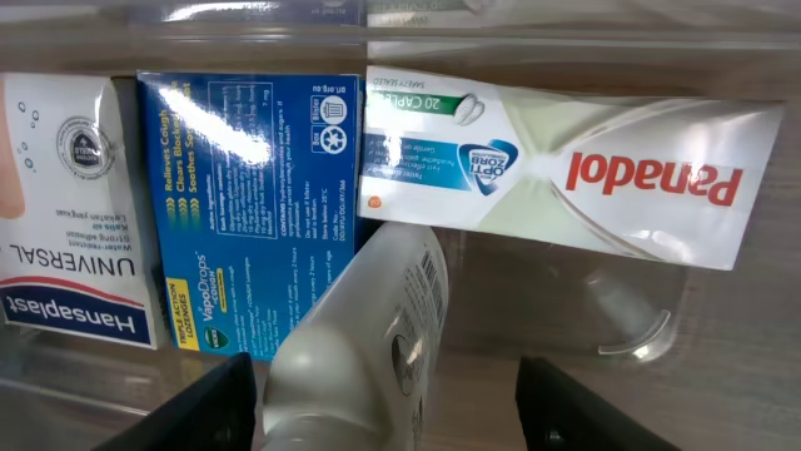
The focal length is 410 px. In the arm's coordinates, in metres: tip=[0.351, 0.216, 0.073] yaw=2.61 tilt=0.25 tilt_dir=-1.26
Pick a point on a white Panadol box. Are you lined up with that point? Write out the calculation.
White Panadol box: at (621, 176)
Spot straight below the gripper: (395, 373)
Error right in the picture ≈ 0.058 m
Error up in the picture ≈ 0.042 m
Picture right, in the arm's axes = (cos(yaw), sin(yaw)) = (cos(2.61), sin(2.61)) = (-0.862, 0.507)
Picture up, in the arm's axes = (-sin(yaw), cos(yaw)) = (-0.507, -0.862)
Move = error right * picture right + error up * picture up = 0.058 * (-0.862, 0.507) + 0.042 * (-0.507, -0.862) = (-0.071, -0.007) m
New position = tip + move = (0.351, 0.216) + (-0.071, -0.007) = (0.280, 0.209) m
Length of the move = sqrt((-0.071)^2 + (-0.007)^2) = 0.071 m
Lined up (within 0.02 m)? 0.071 >= 0.02, so no
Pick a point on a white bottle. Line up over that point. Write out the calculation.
White bottle: at (352, 368)
Spot straight below the gripper: (395, 373)
Error right in the picture ≈ -0.007 m
Error up in the picture ≈ 0.008 m
Picture right, in the arm's axes = (cos(yaw), sin(yaw)) = (cos(2.61), sin(2.61)) = (-0.862, 0.507)
Picture up, in the arm's axes = (-sin(yaw), cos(yaw)) = (-0.507, -0.862)
Move = error right * picture right + error up * picture up = -0.007 * (-0.862, 0.507) + 0.008 * (-0.507, -0.862) = (0.002, -0.010) m
New position = tip + move = (0.351, 0.216) + (0.002, -0.010) = (0.353, 0.206) m
Length of the move = sqrt(0.002^2 + (-0.010)^2) = 0.010 m
Lined up before moving (within 0.02 m)? 0.010 < 0.02, so yes
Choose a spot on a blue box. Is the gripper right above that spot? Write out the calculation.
Blue box: at (252, 135)
Spot straight below the gripper: (395, 373)
Error right in the picture ≈ -0.059 m
Error up in the picture ≈ 0.051 m
Picture right, in the arm's axes = (cos(yaw), sin(yaw)) = (cos(2.61), sin(2.61)) = (-0.862, 0.507)
Picture up, in the arm's axes = (-sin(yaw), cos(yaw)) = (-0.507, -0.862)
Move = error right * picture right + error up * picture up = -0.059 * (-0.862, 0.507) + 0.051 * (-0.507, -0.862) = (0.025, -0.074) m
New position = tip + move = (0.351, 0.216) + (0.025, -0.074) = (0.376, 0.142) m
Length of the move = sqrt(0.025^2 + (-0.074)^2) = 0.078 m
Lined up (within 0.02 m)? 0.078 >= 0.02, so no
